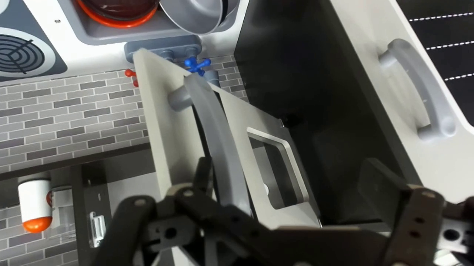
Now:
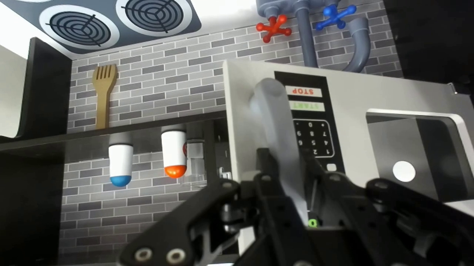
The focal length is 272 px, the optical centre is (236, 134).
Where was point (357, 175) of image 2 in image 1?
hidden
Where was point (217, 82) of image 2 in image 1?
[88, 124]
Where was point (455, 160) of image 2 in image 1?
[287, 177]
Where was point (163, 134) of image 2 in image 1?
[20, 186]
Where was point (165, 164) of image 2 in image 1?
[23, 219]
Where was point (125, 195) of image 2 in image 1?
out of view
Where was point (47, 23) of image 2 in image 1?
out of view
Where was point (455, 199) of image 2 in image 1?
[292, 206]
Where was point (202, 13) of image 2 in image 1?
[67, 56]
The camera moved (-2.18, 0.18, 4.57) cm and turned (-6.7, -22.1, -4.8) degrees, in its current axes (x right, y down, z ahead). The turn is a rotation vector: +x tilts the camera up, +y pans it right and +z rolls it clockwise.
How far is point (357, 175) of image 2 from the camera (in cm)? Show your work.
In image 1: hidden, so can't triangulate
Estimated depth ≈ 19.8 cm
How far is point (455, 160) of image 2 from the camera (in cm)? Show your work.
In image 1: (287, 177)
Lens distortion: small
Without the rotation = (287, 177) rotated by (6.7, 22.1, 4.8) degrees = (406, 158)
Shift in x = 406 - 455 = -49 px
Pixels from centre = 406 - 236 = 170 px
Depth = (focal length × move right - pixels from centre × move ahead) / shift = (272 × (-2.18) - 170 × 4.57) / (-49) = (-592.96 - 776.9) / (-49) = -1369.86 / (-49) = 28.0 cm
